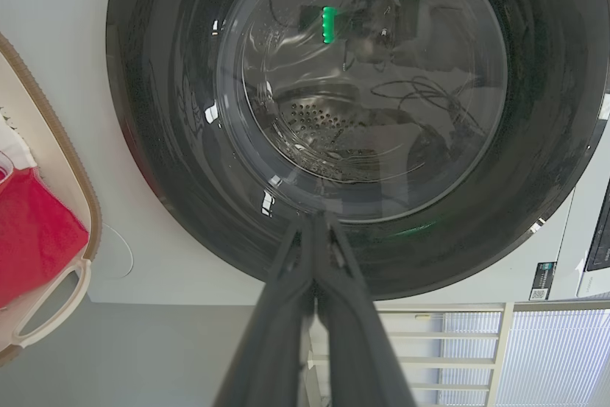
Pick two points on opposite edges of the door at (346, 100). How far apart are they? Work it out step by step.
Physical span ~ 42.5 cm
Opposite edges: (123, 100), (603, 100)
Apparent span = 603 - 123 = 480 px
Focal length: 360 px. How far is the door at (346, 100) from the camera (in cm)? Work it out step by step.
Depth = focal length * physical span / apparent span = 360 * 42.5 / 480 = 31.9 cm
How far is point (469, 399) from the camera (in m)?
1.49
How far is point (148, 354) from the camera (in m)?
0.68
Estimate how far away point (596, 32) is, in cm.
27.8
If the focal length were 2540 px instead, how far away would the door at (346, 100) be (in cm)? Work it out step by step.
Depth = focal length * physical span / apparent span = 2540 * 42.5 / 480 = 224.9 cm
